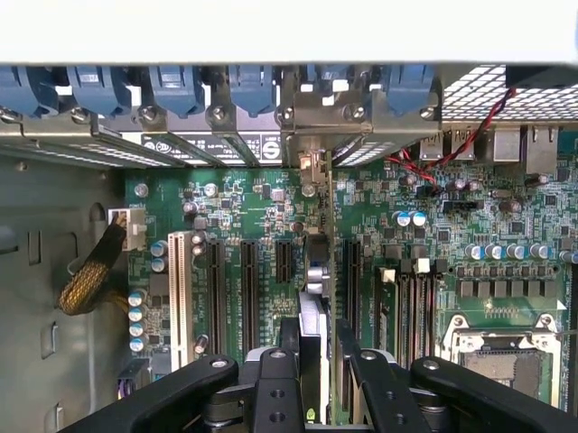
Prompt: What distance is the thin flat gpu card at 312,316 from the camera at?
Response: About 137 mm from the camera.

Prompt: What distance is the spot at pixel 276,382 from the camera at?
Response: About 90 mm from the camera.

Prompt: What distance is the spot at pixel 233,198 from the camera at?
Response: About 215 mm from the camera.

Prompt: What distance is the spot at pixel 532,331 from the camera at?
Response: About 217 mm from the camera.

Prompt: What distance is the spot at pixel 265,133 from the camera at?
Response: About 111 mm from the camera.

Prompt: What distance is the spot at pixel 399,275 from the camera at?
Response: About 209 mm from the camera.

